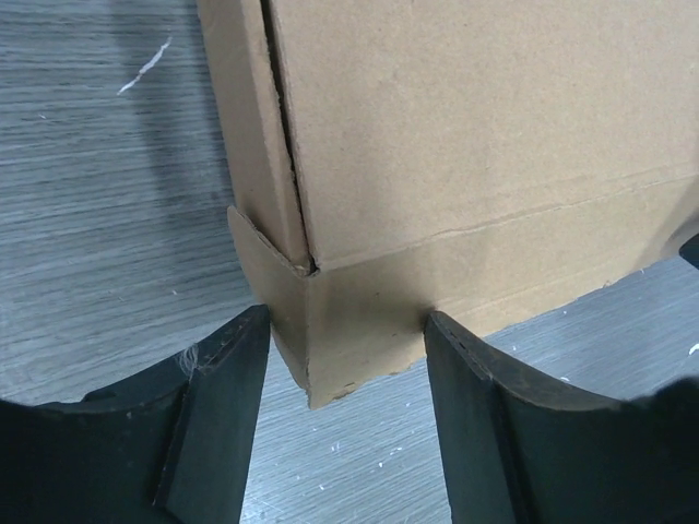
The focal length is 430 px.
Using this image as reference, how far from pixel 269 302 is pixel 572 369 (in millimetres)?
235

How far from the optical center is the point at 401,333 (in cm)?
14.5

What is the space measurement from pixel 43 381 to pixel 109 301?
0.036 meters

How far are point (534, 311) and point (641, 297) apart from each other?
0.179 m

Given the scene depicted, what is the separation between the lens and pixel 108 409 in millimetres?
59

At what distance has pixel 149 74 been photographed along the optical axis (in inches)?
5.64

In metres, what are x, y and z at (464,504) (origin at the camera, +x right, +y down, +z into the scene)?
(0.027, 0.056, 0.098)

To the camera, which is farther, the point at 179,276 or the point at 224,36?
the point at 179,276

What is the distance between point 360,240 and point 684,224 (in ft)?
0.601

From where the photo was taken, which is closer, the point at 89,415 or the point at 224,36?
the point at 89,415

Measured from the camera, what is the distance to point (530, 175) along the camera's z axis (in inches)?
5.55

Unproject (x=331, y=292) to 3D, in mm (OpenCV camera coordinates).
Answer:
(-5, 8, 119)

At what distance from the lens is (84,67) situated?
5.32 inches

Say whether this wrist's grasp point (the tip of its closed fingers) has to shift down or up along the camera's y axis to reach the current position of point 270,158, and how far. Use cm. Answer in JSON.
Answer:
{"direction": "up", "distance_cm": 4.3}

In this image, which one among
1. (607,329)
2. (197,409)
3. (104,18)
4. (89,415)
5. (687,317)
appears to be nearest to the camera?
(89,415)

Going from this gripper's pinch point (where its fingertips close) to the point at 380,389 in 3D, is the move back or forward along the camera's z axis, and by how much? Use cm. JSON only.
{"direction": "forward", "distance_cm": 6.8}

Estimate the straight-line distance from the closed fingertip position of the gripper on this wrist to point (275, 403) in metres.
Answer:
0.071

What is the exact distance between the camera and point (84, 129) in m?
0.139

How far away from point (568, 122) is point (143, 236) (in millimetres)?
154

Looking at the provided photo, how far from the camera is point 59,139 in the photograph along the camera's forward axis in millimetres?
137

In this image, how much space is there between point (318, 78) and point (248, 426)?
0.310 feet

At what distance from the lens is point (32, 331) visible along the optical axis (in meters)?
0.145

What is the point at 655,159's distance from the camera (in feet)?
0.558

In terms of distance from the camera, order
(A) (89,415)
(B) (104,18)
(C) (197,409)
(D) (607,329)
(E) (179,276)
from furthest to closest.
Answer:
1. (D) (607,329)
2. (E) (179,276)
3. (B) (104,18)
4. (C) (197,409)
5. (A) (89,415)

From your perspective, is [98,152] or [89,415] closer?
[89,415]

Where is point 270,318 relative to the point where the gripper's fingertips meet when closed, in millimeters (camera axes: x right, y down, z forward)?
(-26, 2, 2)

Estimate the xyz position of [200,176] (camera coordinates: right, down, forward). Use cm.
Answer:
(-5.5, -3.2, 15.7)
